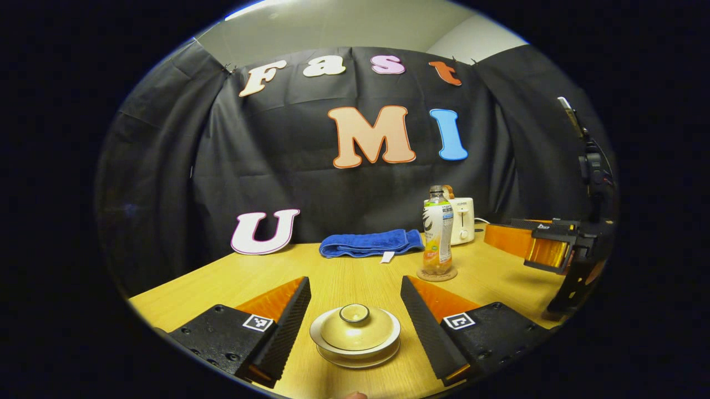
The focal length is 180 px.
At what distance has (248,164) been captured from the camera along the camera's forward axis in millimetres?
808

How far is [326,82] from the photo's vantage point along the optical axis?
0.753 metres

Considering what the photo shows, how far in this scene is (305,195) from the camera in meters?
0.840

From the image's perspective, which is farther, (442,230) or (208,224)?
(208,224)

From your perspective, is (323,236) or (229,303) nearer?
(229,303)

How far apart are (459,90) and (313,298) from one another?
132.5 cm

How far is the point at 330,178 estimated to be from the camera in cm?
80.7

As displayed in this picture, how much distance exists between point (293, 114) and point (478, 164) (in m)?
1.020

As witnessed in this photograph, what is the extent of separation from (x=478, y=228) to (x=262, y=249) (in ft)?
3.165

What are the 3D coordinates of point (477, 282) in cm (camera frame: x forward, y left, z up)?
(27.0, -25.6, -19.1)

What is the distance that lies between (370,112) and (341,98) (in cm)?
17.4

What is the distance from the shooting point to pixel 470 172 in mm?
784

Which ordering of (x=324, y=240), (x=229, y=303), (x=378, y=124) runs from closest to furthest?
1. (x=229, y=303)
2. (x=324, y=240)
3. (x=378, y=124)

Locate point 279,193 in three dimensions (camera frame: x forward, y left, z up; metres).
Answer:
(0.842, 0.386, 0.052)

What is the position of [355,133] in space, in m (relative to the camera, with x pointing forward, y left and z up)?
(0.747, 0.001, 0.350)

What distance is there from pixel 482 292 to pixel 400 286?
0.176 metres

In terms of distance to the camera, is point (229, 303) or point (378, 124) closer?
point (229, 303)

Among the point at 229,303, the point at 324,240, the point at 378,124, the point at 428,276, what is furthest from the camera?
the point at 378,124

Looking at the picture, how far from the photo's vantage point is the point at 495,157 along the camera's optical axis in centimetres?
77.2

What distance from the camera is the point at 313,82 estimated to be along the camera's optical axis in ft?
2.476

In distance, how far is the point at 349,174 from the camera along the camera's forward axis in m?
0.797

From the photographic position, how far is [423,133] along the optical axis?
77.5 centimetres

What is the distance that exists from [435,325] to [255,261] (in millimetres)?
600
